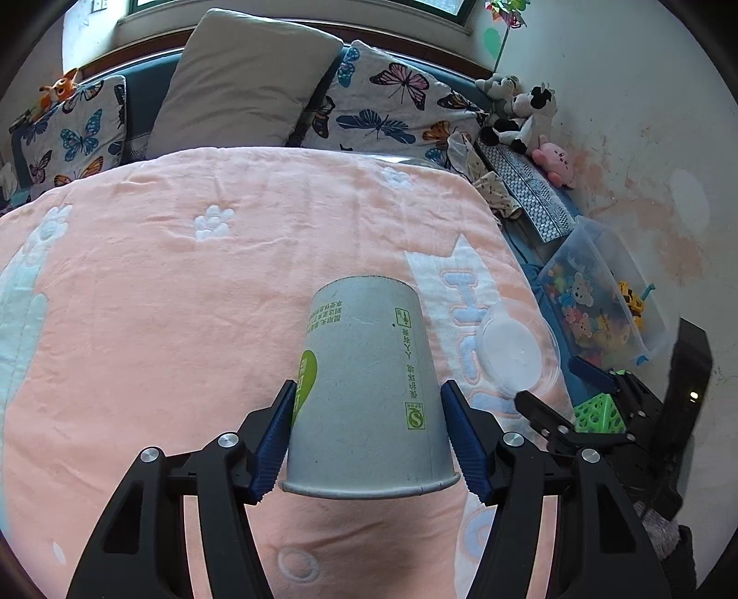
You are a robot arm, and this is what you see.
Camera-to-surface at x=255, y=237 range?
Roughly 22.3 cm

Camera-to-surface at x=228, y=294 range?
Roughly 19.3 cm

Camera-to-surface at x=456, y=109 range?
Roughly 79.7 cm

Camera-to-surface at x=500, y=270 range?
Roughly 28.6 cm

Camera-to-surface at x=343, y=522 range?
Roughly 14.0 cm

